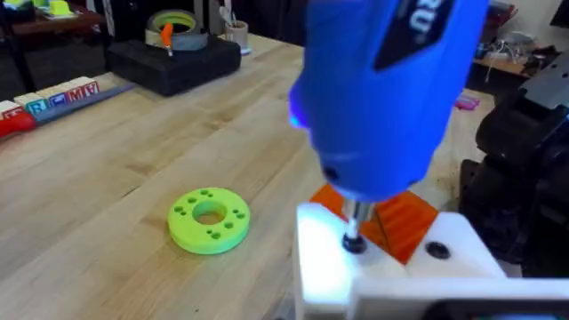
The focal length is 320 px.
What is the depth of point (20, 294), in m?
0.284
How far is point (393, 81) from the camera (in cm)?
7.4
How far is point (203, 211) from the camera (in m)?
0.374
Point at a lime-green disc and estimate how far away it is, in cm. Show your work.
Pixel: (206, 239)
Edge pixels: (167, 220), (249, 220)
Apparent span = 249 − 167 = 82 px
Real span ≈ 8.7 cm
Distance from the camera = focal length × real span / apparent span = 320 × 8.7 / 82 = 34.0 cm
